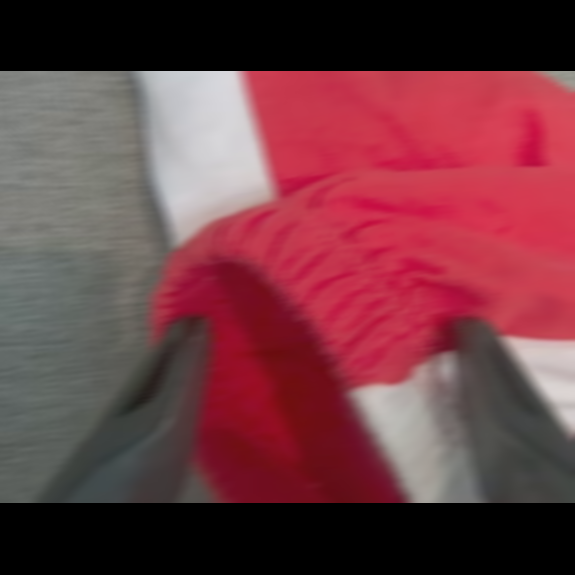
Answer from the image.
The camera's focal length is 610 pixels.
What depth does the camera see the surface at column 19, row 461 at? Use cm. 12.2
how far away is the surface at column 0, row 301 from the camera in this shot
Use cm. 12.1
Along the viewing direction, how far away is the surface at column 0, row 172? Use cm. 12.1
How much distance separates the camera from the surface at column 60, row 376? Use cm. 12.4
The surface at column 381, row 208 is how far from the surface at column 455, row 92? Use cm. 4.7
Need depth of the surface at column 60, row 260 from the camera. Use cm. 12.4
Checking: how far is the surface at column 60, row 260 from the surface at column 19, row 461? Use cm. 4.1
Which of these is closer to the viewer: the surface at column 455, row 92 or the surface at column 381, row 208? surface at column 381, row 208
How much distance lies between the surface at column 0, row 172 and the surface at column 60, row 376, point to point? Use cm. 4.2
